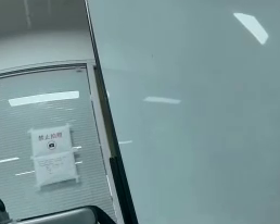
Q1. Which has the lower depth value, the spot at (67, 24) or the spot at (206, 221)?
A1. spot at (206, 221)

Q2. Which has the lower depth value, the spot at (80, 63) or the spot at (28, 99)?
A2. spot at (28, 99)

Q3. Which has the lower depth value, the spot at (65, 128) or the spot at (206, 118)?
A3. spot at (206, 118)

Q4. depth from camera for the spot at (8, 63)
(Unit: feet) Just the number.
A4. 4.6

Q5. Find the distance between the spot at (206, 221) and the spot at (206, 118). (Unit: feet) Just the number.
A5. 0.3

